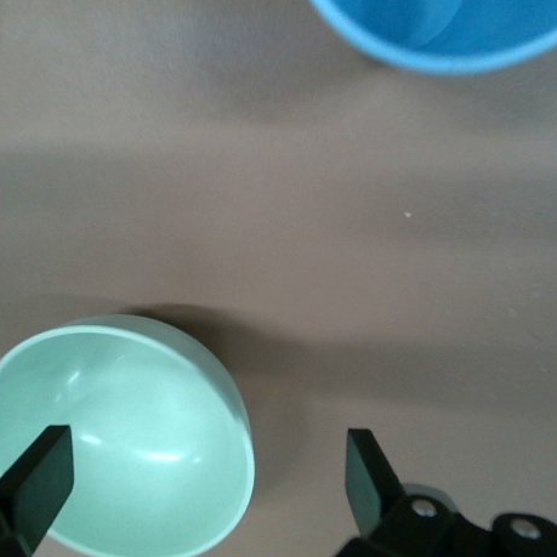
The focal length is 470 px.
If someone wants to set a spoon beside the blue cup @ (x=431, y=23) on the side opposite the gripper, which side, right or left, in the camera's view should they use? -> Right.
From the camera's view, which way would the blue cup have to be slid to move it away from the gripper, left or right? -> Right.
